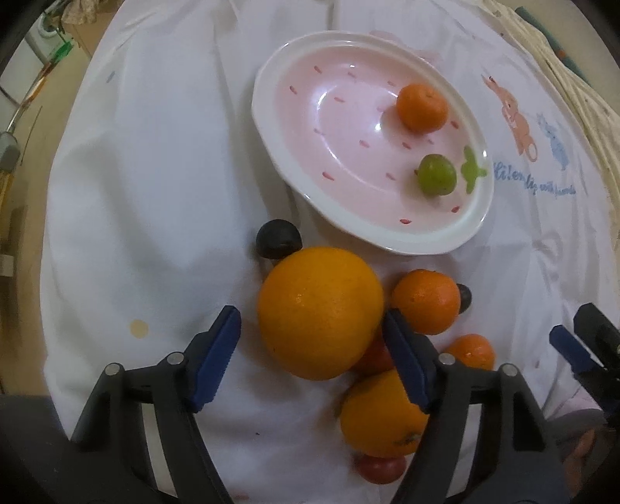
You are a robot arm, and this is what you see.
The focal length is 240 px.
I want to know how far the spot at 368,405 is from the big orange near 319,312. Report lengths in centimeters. 6.3 cm
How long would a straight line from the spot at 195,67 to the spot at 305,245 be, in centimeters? 15.8 cm
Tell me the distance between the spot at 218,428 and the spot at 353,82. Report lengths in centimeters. 26.4 cm
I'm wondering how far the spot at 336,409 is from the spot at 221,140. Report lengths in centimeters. 17.5 cm
